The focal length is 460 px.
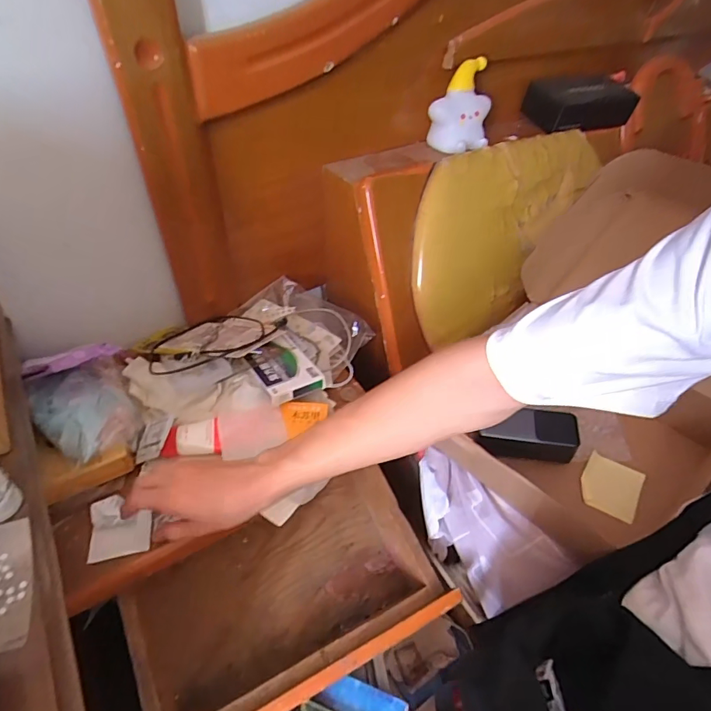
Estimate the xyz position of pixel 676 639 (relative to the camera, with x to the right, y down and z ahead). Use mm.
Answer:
(280, 248, 400)

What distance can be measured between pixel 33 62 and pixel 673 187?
0.91m

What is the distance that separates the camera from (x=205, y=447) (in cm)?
55.9

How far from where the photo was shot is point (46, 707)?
27.0cm

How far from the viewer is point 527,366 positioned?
34.6cm

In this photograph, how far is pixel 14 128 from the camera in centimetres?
53.4

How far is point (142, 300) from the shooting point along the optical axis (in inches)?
28.59

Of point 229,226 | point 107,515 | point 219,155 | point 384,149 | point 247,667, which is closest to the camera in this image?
point 107,515

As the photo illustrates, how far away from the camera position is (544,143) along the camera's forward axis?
31.05 inches

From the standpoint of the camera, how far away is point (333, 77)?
2.153 feet

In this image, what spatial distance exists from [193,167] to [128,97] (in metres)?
0.11

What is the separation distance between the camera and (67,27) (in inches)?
18.04

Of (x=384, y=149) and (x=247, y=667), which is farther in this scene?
(x=384, y=149)

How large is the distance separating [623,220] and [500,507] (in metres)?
0.52

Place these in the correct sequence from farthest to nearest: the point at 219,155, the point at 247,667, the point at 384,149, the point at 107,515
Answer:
the point at 384,149
the point at 219,155
the point at 247,667
the point at 107,515

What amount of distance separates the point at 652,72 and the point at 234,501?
1.13 m

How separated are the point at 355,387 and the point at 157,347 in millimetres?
305

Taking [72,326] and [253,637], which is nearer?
[253,637]

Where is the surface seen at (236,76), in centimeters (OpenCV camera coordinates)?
(-14.7, -34.6, 56.9)

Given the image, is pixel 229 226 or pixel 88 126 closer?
pixel 88 126

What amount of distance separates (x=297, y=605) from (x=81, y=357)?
42.3cm

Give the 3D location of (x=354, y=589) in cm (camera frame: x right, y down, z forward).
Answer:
(-0.1, 32.9, 64.5)

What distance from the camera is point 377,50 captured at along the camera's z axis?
0.67 m
